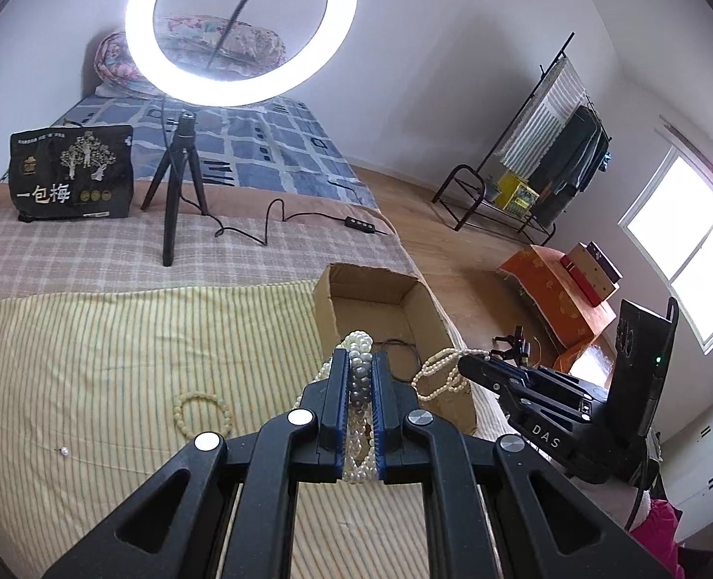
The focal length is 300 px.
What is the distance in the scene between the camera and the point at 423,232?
1597mm

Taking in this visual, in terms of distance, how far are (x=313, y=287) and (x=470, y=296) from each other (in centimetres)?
110.2

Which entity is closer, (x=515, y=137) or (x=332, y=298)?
(x=332, y=298)

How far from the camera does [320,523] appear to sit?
23.0 centimetres

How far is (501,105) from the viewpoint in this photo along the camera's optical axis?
1729 millimetres

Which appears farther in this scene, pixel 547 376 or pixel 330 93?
pixel 330 93

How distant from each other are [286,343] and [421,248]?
119.6cm

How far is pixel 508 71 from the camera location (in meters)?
1.495

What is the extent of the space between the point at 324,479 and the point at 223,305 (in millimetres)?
328

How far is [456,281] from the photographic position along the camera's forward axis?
1.391 meters

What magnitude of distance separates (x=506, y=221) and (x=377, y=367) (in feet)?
9.658

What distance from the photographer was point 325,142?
1020 millimetres

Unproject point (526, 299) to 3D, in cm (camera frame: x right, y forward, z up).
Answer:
(99.7, 156.3, -6.6)

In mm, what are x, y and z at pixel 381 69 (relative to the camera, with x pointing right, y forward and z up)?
(138, 1347, 1230)

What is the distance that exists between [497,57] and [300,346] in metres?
2.171

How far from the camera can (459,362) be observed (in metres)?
0.220

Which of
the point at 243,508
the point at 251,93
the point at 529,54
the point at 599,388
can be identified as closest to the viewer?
the point at 243,508

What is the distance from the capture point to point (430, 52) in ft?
4.294

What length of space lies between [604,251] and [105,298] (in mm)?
3301

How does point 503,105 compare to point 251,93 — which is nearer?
point 251,93

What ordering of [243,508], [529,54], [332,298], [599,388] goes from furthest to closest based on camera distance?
1. [529,54]
2. [332,298]
3. [599,388]
4. [243,508]

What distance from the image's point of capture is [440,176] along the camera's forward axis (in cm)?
213.9

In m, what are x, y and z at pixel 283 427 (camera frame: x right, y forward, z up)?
(-0.020, 0.073, -0.037)
